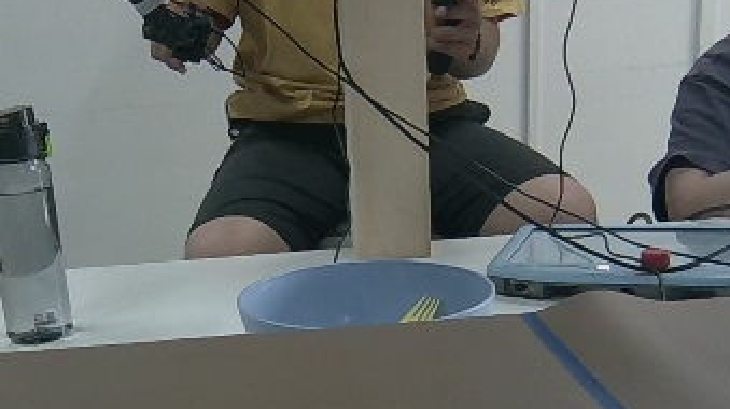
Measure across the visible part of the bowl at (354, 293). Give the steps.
Physical span ≈ 19.6 cm
Opposite edges: (237, 303), (488, 282)
Apparent span = √((488 − 237)² + (303 − 282)²) = 252 px
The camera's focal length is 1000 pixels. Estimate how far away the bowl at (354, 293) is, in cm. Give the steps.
Distance from the camera = focal length × physical span / apparent span = 1000 × 19.6 / 252 = 77.8 cm
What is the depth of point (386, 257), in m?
1.26
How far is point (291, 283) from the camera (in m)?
0.83
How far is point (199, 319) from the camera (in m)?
1.07
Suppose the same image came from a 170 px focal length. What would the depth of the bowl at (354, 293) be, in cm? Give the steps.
Distance from the camera = focal length × physical span / apparent span = 170 × 19.6 / 252 = 13.2 cm
